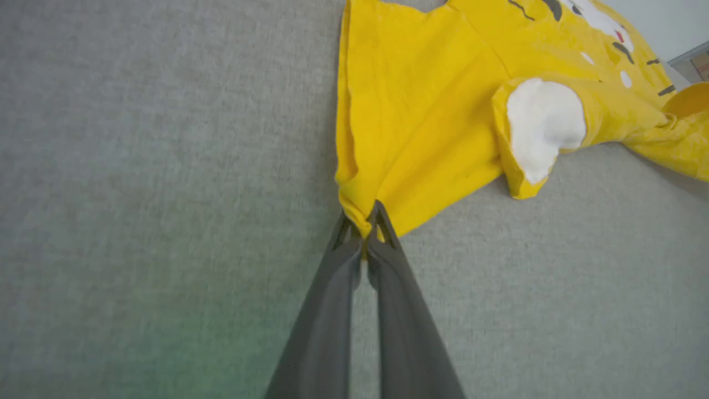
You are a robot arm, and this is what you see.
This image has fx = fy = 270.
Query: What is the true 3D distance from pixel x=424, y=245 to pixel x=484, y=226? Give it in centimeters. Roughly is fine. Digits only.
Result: 4
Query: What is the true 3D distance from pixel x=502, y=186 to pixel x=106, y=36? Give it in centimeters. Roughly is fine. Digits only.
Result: 20
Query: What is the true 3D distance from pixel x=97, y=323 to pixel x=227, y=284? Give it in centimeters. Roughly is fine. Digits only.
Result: 4
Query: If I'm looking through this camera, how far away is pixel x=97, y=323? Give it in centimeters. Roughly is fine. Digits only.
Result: 8
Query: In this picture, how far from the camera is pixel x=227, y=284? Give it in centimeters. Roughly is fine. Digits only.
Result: 10
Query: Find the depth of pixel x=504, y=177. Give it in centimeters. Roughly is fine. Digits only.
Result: 16
